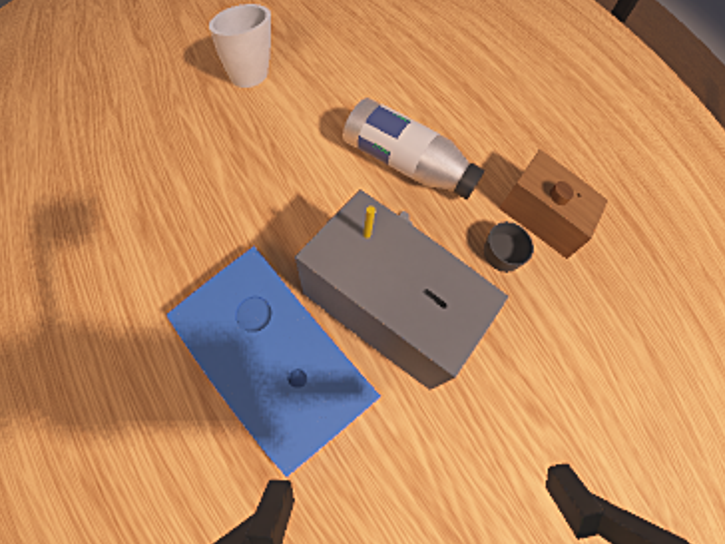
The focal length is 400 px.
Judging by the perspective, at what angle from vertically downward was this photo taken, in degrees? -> 23°
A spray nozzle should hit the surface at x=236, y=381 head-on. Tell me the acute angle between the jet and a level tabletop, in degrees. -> 90°
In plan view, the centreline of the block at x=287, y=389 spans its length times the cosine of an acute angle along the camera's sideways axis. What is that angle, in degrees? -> 49°
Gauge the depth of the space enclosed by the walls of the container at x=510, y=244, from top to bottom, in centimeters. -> 1.6 cm
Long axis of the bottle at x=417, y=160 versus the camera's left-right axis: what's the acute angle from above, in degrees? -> 33°
